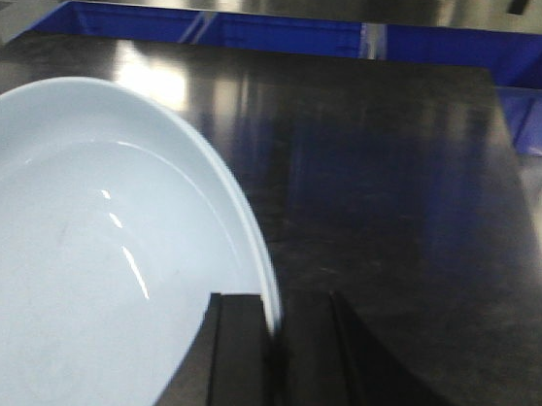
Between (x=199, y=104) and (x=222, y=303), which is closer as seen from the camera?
(x=222, y=303)

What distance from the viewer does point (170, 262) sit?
8.22 inches

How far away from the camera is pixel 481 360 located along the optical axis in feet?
1.078

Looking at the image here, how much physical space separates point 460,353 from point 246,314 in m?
0.284

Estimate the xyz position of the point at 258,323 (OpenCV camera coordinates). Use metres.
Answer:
(-0.002, 0.025, 0.099)

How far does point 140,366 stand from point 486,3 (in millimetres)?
493

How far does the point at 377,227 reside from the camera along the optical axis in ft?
1.456

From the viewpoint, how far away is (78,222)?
0.231 m

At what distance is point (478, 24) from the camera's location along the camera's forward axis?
0.505m

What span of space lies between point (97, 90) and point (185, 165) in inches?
1.53

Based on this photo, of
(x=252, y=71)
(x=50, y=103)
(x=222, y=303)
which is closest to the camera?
(x=222, y=303)

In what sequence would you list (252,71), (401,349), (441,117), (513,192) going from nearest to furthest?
(401,349)
(513,192)
(441,117)
(252,71)

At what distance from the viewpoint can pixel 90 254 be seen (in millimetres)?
225

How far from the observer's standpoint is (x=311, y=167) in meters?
0.495

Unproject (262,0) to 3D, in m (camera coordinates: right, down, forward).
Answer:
(-0.009, -0.217, 0.514)

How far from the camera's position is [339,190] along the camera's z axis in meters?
0.476

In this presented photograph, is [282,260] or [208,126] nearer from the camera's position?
[282,260]

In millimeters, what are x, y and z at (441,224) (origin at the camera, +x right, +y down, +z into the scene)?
(154, 20, 435)

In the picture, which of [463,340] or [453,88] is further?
[453,88]

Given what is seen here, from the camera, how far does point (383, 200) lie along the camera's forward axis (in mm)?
471

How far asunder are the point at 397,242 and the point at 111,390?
1.001 feet

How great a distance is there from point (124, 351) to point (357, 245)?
0.881ft

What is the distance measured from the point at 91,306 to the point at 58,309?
0.046 feet
